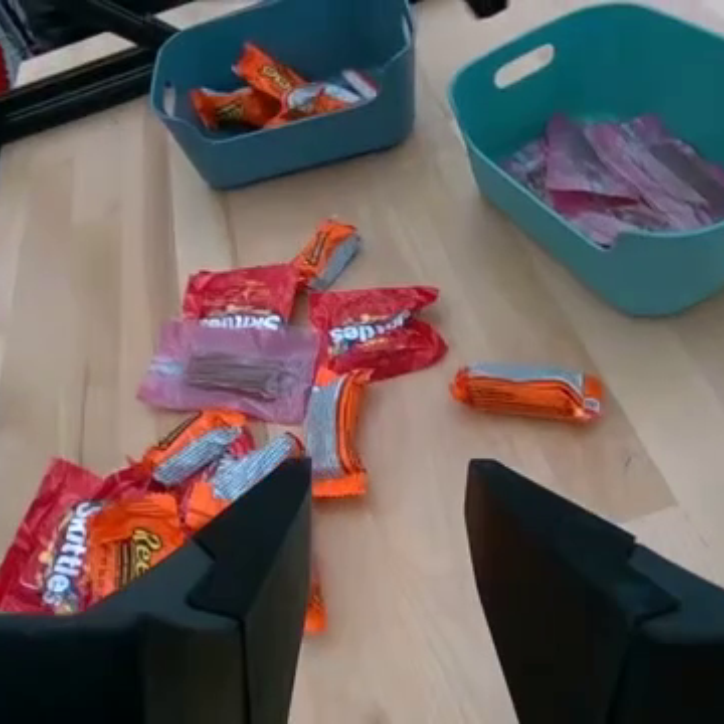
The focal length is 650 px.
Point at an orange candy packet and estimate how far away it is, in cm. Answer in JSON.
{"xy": [320, 262], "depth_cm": 43.5}
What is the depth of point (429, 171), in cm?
48.8
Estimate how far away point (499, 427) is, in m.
0.348
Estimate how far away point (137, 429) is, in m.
0.405
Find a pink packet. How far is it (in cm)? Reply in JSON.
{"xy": [222, 369], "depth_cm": 41.1}
